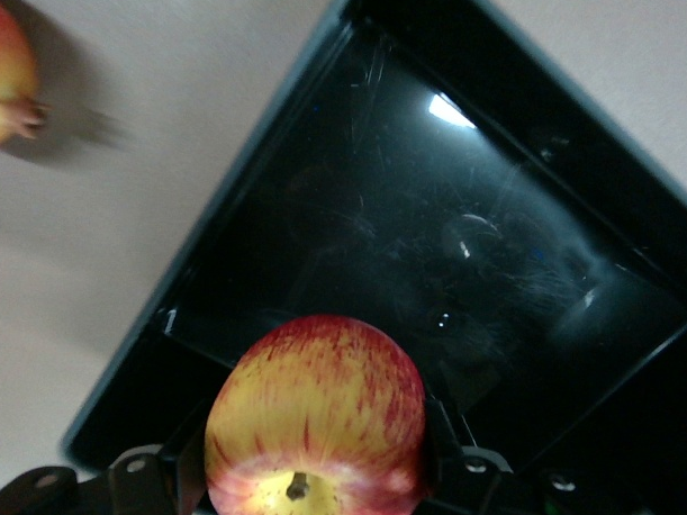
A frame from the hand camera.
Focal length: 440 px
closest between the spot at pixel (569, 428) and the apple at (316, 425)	apple at (316, 425)
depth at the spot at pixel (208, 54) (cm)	22.2
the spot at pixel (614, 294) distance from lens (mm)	287
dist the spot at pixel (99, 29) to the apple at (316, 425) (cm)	21.8
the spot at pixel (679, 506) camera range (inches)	10.3
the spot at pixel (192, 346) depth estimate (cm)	28.7
